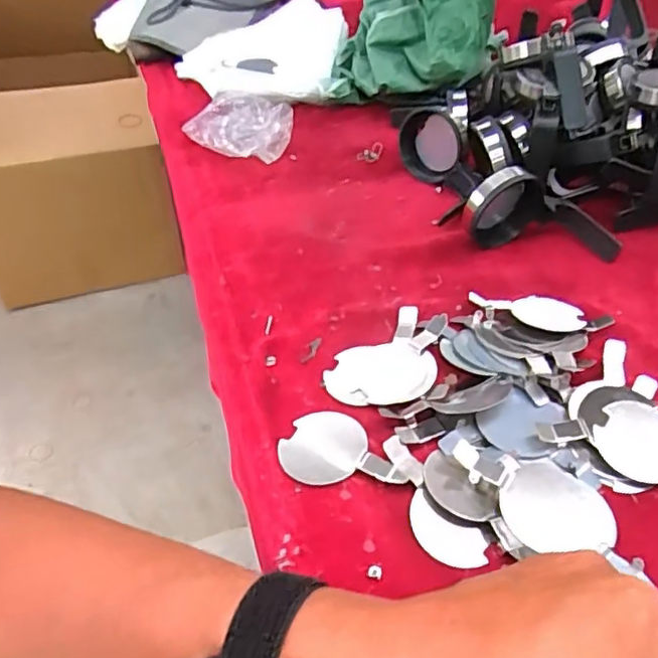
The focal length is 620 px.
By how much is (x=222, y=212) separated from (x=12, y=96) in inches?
40.65

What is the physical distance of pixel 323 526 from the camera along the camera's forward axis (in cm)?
33.9

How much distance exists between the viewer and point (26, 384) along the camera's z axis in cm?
136.3

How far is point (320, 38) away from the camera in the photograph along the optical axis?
2.506ft

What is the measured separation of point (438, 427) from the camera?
37.9 centimetres

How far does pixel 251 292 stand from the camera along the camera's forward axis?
0.48m

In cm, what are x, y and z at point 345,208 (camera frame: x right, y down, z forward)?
(1.6, -11.1, 57.0)

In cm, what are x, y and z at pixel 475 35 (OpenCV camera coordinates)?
(16.8, -33.7, 70.5)

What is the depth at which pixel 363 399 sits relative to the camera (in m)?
0.40

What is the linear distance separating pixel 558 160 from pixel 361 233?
0.20 m

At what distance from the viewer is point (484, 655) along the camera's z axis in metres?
0.19

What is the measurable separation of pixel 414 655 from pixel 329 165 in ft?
1.66

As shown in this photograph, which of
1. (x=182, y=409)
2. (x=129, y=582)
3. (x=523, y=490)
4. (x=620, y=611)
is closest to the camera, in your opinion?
(x=620, y=611)

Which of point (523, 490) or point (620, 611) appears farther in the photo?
point (523, 490)

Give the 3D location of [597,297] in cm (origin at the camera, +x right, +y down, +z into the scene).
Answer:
(20.8, -2.5, 47.1)

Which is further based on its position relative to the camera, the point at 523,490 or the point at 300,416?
the point at 300,416

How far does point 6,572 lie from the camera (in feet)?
0.76

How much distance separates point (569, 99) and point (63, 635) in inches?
20.20

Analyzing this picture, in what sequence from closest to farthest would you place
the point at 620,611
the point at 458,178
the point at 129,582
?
the point at 620,611 → the point at 129,582 → the point at 458,178

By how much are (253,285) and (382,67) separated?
1.103 feet

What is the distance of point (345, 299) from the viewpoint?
469mm

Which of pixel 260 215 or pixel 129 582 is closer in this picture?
pixel 129 582

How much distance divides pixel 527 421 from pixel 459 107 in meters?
0.34
